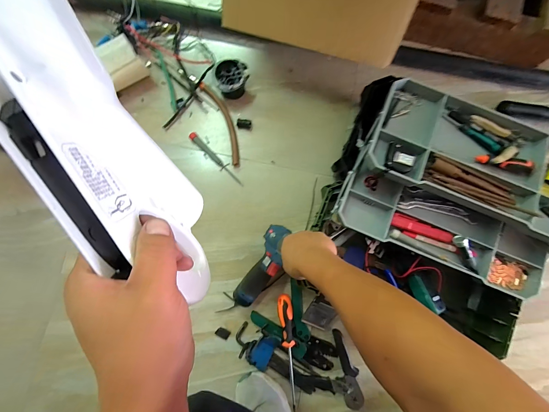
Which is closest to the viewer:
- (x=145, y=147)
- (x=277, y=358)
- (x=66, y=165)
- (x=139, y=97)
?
(x=66, y=165)

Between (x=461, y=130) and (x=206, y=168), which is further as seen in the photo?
(x=206, y=168)

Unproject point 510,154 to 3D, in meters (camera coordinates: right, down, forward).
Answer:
(0.393, -0.086, 0.424)

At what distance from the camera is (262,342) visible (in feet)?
1.879

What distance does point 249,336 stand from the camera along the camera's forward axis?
58.5 centimetres

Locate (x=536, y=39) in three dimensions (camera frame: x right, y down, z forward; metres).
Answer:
(0.605, -0.384, 0.586)

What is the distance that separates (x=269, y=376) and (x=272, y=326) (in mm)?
116

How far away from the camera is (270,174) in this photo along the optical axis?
624 mm

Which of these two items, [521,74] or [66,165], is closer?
[66,165]

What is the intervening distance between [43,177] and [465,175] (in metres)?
0.542

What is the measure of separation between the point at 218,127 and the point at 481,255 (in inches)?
24.45

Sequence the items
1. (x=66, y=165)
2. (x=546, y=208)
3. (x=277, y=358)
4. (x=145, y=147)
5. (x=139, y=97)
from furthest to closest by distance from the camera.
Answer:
(x=139, y=97) > (x=277, y=358) > (x=546, y=208) > (x=145, y=147) > (x=66, y=165)

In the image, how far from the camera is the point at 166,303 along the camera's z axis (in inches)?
5.81

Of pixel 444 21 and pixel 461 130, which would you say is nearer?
pixel 461 130

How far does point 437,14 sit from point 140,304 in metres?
0.812

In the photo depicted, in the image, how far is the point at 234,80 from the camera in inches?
23.62

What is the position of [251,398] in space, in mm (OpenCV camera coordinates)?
(-48, 403, 533)

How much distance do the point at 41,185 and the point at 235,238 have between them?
478mm

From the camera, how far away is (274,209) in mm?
622

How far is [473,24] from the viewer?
23.21 inches

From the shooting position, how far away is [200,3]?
2.137 feet

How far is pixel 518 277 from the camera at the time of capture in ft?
1.564

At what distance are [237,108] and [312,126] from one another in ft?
0.634
